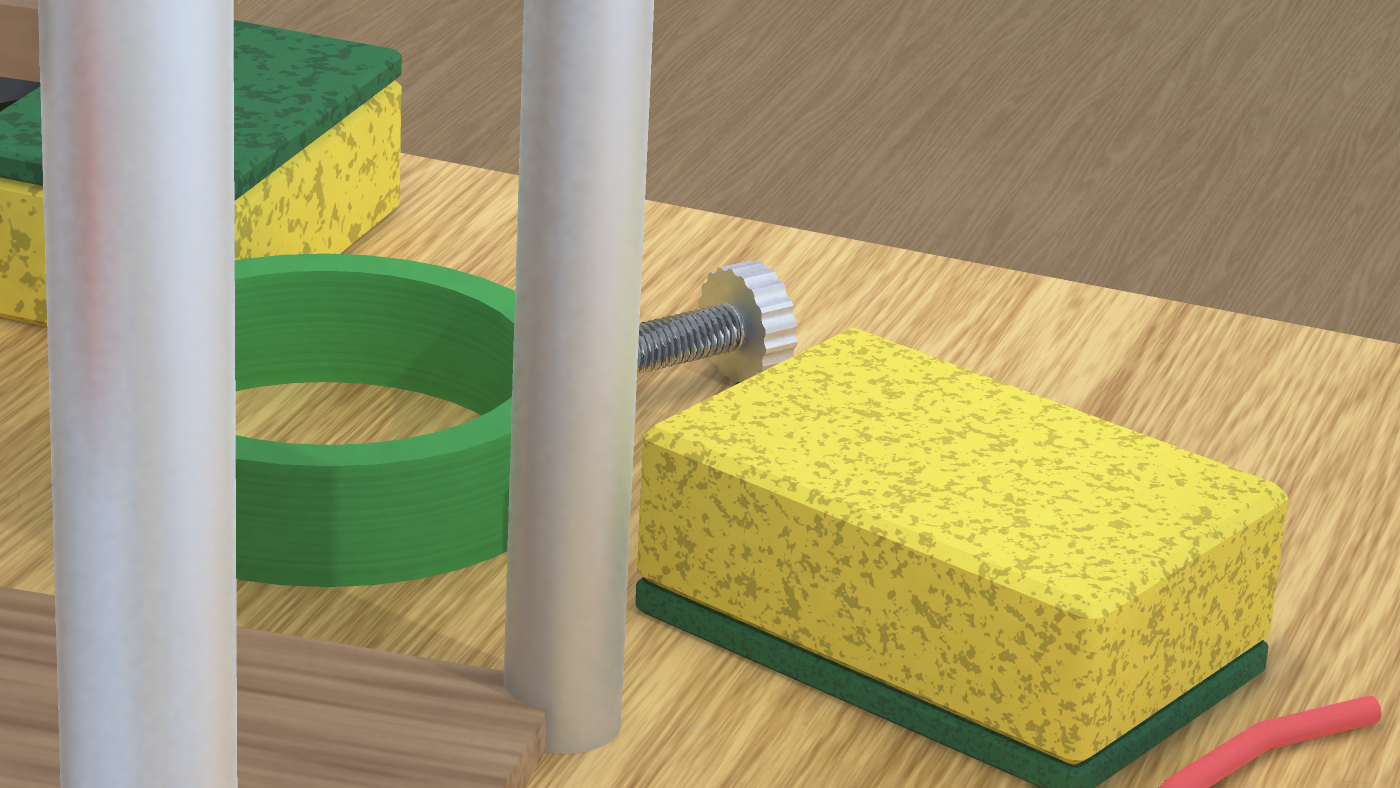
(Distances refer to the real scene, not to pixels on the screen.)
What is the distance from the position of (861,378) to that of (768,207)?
250.0cm

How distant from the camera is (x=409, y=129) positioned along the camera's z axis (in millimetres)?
3285

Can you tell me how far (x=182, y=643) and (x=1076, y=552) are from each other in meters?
0.237

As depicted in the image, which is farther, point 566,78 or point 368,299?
point 368,299

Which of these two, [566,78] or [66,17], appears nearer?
[66,17]

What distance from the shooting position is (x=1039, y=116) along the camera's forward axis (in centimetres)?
338.8

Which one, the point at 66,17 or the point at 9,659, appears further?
the point at 9,659

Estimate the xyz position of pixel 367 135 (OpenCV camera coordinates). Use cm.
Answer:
(-7.0, -5.5, 79.6)

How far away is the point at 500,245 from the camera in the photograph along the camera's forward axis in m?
0.808

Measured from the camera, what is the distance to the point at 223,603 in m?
0.412

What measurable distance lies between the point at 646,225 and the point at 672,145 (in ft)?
8.093

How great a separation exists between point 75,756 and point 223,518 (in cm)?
3.3

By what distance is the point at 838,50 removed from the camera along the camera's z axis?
3.517 metres

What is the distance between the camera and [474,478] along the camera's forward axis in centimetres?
66.9

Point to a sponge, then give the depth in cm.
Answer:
(960, 556), 61.3 cm

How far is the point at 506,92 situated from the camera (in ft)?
11.081

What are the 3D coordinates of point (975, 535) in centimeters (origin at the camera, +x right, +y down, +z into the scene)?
(4.5, 2.3, 61.8)

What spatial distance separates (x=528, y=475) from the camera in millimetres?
600
